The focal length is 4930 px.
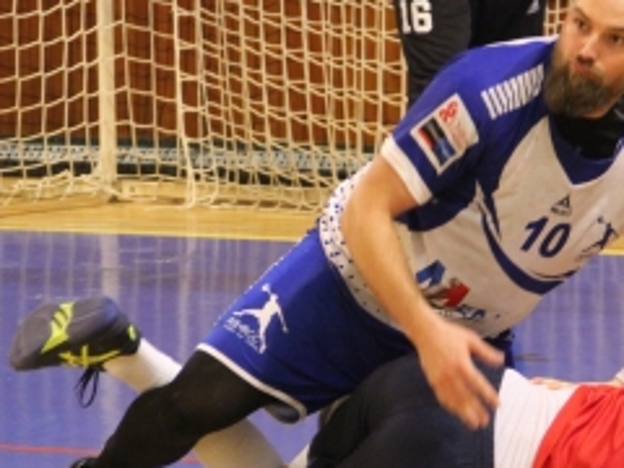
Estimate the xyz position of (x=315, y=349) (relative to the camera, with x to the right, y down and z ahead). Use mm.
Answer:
(7, 218, 9299)

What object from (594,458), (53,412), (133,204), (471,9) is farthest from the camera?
(133,204)

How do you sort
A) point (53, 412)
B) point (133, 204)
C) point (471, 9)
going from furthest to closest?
point (133, 204) > point (471, 9) > point (53, 412)

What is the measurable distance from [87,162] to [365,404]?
15570mm

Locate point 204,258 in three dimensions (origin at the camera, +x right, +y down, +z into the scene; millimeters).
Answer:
(-400, 92, 18298)

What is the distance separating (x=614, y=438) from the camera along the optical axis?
28.5ft

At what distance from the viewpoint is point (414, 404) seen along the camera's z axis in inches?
347

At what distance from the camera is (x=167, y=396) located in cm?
930

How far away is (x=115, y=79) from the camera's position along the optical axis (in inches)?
984

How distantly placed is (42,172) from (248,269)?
22.6 ft

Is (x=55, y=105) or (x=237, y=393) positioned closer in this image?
(x=237, y=393)

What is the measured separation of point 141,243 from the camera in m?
19.3

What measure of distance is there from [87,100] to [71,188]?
809 mm

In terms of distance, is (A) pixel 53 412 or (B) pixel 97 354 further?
(A) pixel 53 412

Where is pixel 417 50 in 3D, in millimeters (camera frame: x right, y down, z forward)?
(331, -575, 15472)

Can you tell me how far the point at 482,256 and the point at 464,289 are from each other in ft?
0.45

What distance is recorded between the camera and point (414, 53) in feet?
50.8

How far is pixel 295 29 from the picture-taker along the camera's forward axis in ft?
78.0

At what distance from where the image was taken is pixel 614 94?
866cm

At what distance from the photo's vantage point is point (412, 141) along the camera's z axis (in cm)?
866

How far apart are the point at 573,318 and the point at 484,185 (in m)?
6.71

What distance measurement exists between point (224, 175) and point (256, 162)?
60 cm

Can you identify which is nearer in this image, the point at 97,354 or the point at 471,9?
the point at 97,354
